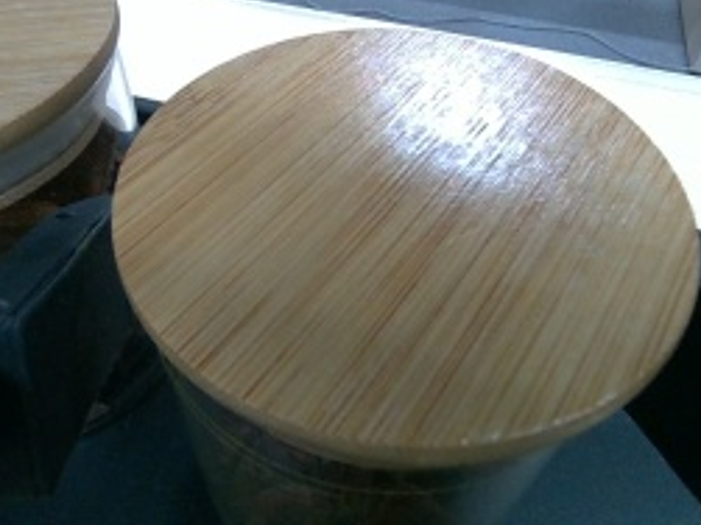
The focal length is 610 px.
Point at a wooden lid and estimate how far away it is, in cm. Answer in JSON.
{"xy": [406, 238], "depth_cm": 5.8}
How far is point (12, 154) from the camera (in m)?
0.084
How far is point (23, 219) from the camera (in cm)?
9.3
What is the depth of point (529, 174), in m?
0.064
